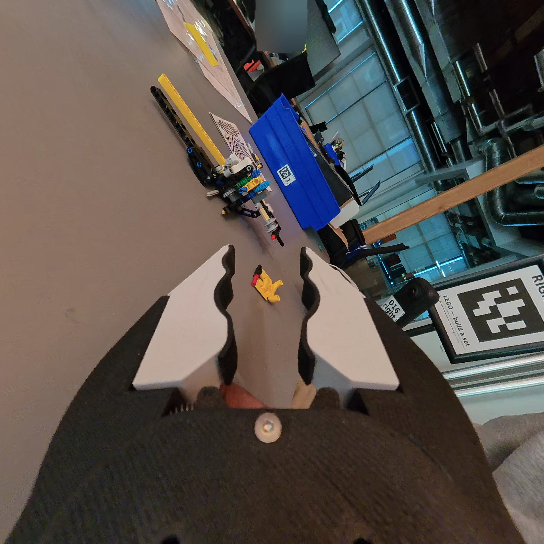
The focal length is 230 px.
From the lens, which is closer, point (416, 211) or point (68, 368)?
point (68, 368)

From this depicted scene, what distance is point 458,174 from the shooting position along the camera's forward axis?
3.728 m

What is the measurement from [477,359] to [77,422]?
934 millimetres

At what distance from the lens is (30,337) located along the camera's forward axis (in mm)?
96

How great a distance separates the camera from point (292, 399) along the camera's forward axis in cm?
25.7

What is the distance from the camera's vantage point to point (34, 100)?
0.451 ft

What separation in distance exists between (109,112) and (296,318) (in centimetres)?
29.6

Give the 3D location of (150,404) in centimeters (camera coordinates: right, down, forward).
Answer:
(-3.1, 3.4, 5.8)

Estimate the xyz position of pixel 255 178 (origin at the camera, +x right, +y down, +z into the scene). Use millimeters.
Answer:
(-19, -107, 261)

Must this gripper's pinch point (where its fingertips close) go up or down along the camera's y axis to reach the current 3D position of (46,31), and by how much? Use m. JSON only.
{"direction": "up", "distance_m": 0.160}

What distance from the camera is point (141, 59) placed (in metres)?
0.260

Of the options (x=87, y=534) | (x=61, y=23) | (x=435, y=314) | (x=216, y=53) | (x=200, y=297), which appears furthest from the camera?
(x=435, y=314)

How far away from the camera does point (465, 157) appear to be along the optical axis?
4166 millimetres

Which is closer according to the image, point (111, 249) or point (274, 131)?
point (111, 249)

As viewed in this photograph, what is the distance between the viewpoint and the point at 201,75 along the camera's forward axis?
407mm

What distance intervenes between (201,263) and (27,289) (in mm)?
115

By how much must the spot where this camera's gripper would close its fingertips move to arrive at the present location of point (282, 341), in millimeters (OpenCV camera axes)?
(13, 96, 117)

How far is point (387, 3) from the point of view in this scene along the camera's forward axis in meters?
4.027

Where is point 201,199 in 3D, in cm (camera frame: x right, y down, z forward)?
(-7.7, -7.9, 24.8)

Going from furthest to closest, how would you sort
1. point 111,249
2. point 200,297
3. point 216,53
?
point 216,53, point 111,249, point 200,297

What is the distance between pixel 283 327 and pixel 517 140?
455.7cm

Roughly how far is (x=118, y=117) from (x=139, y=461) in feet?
0.804

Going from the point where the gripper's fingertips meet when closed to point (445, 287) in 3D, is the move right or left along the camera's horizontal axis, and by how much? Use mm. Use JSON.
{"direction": "right", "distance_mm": 550}

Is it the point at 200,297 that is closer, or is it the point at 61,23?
the point at 200,297

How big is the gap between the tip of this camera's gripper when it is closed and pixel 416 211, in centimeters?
300.1

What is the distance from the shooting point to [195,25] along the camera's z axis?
508 mm

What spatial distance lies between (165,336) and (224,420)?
3.7cm
